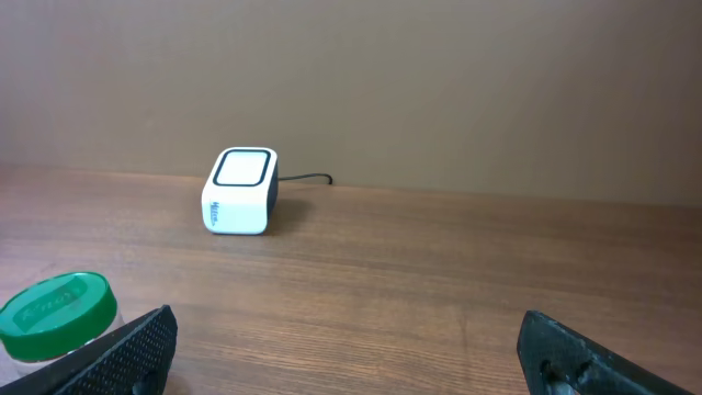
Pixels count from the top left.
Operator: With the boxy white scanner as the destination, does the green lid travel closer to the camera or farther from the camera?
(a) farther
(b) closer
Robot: a
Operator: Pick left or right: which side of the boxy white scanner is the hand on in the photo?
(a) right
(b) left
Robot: a
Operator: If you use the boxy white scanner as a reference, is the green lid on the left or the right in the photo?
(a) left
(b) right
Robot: a
